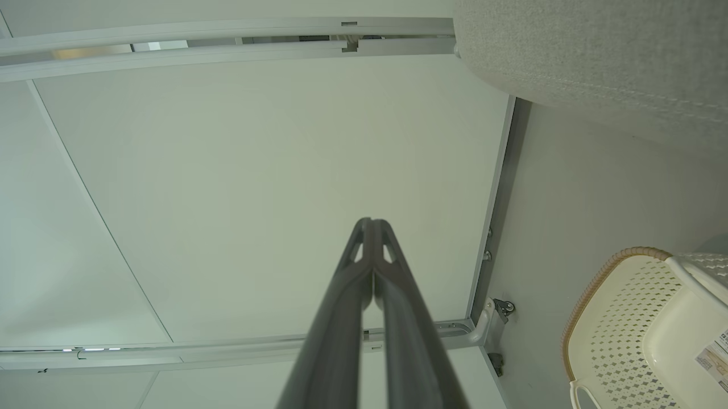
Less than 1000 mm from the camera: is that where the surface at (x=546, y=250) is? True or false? True
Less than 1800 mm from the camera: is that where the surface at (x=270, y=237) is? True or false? True
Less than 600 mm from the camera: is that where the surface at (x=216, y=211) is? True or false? False
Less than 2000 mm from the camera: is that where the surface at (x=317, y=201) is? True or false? True
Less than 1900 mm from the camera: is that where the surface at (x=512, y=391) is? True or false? True
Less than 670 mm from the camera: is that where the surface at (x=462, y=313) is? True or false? False
